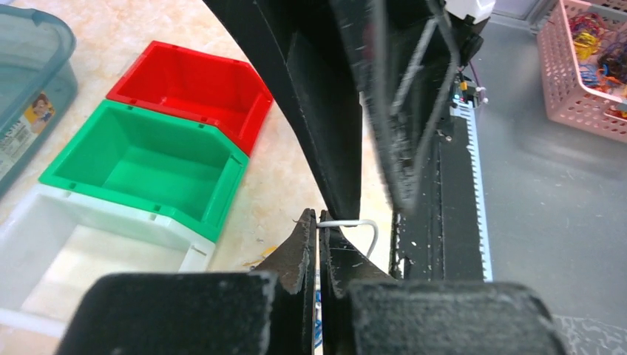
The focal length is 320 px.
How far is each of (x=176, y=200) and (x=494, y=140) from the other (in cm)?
50.2

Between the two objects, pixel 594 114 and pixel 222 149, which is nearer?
pixel 222 149

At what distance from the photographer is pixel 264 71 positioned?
12.5 cm

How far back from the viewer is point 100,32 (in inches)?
21.51

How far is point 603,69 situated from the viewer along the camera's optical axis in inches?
25.19

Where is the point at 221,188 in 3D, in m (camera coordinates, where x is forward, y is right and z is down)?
(0.379, -0.116, 0.014)

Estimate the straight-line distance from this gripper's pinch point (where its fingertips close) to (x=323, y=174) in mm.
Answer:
35

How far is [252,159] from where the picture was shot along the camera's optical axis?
45.6cm

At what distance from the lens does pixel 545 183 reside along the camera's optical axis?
50.1cm

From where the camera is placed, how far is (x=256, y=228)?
1.327ft

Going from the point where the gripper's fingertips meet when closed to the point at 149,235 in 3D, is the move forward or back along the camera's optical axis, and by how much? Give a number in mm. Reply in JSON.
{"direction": "forward", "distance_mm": 200}

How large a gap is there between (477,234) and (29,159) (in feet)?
1.960

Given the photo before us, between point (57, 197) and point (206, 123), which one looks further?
point (206, 123)

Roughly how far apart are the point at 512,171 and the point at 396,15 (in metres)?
0.473

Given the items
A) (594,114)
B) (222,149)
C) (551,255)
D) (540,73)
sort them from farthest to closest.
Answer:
1. (540,73)
2. (594,114)
3. (551,255)
4. (222,149)

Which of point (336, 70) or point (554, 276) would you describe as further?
point (554, 276)

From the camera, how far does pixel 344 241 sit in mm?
103

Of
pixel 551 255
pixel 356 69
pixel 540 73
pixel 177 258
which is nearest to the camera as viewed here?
pixel 356 69

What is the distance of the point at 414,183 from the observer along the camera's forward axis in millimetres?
115

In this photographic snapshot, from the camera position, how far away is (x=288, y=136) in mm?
485

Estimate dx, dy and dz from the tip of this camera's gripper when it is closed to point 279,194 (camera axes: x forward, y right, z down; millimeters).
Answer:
(284, -53, 4)

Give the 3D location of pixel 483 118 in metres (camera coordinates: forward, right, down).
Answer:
(0.557, 0.289, -0.103)

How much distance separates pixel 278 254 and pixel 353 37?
0.236 ft

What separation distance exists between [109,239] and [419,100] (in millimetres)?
388

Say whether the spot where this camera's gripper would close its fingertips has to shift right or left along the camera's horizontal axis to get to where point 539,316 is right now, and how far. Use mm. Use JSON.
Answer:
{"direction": "right", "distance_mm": 22}

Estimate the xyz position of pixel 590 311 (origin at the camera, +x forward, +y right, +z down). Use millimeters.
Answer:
(401, 345, 170)

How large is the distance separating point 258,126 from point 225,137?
6.5 cm
